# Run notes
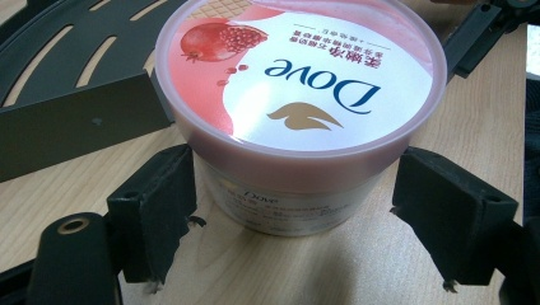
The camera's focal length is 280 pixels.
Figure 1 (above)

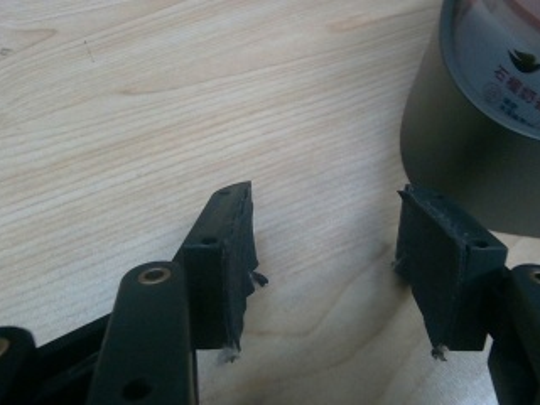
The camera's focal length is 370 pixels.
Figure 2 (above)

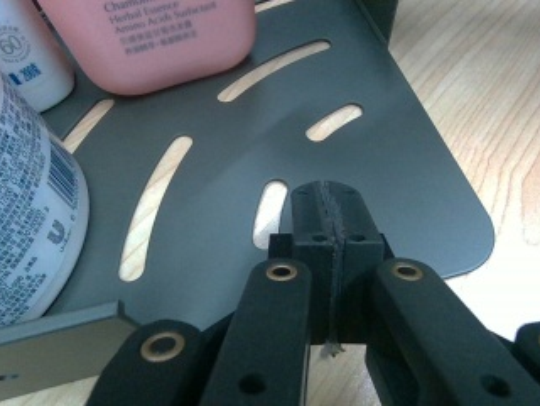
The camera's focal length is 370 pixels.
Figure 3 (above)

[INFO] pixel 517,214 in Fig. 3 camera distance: 0.114 m.
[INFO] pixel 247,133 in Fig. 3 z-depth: 0.138 m.
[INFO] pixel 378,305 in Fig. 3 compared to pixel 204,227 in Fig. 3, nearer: Pixel 378,305 in Fig. 3.
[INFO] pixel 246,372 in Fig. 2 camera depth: 0.094 m.
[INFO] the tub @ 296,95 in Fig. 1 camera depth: 0.074 m.
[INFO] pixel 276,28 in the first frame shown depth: 0.088 m.
